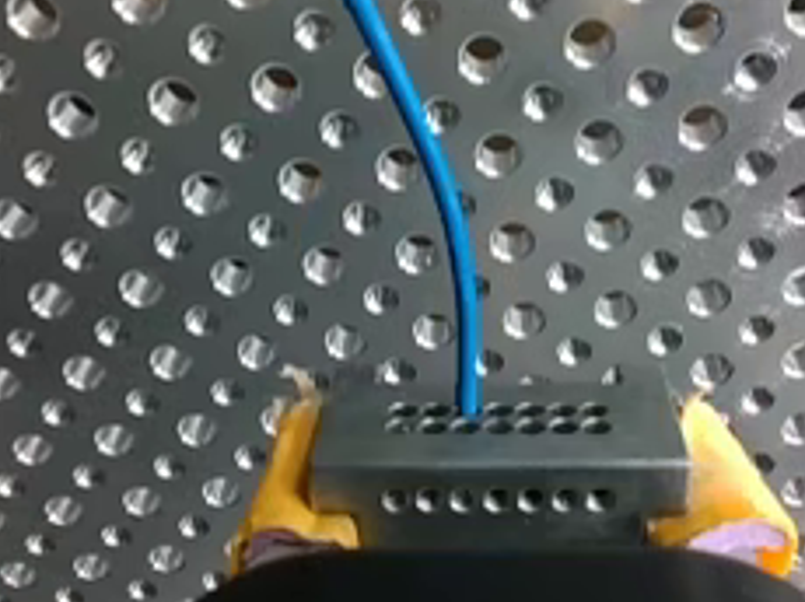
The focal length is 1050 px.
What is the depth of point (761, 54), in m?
0.199
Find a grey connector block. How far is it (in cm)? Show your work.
Location: (551, 474)
Edges: (312, 468), (682, 455)
Apparent size = sqrt((682 - 312)**2 + (468 - 455)**2) = 370 px
Real size ~ 4.1 cm
Distance = focal length * real size / apparent size = 1050 * 4.1 / 370 = 11.6 cm
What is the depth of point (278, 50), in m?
0.197
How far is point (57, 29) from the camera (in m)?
0.195
